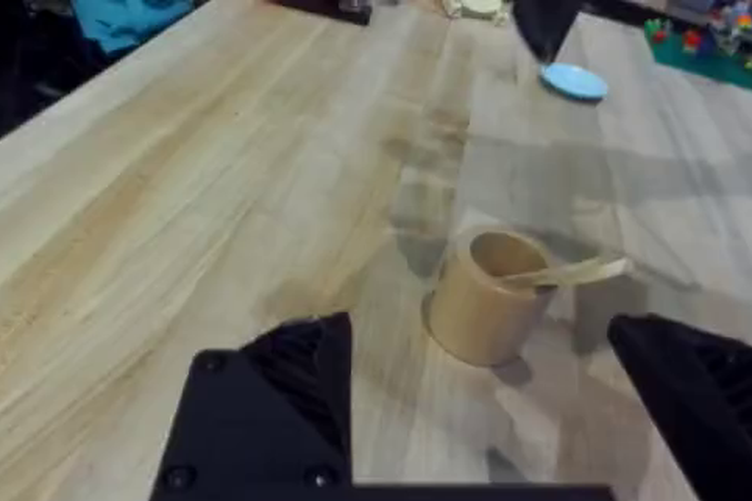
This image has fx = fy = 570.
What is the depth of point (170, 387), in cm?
27.5
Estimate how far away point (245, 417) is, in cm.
12.1
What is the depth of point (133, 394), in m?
0.269
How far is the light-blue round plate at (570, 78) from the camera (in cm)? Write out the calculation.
Real size ≈ 7.9 cm
Edge pixels: (541, 70), (608, 93)
Apparent size = √((608 - 541)² + (93 - 70)²) = 71 px
Depth = focal length × real size / apparent size = 570 × 7.9 / 71 = 63.4 cm
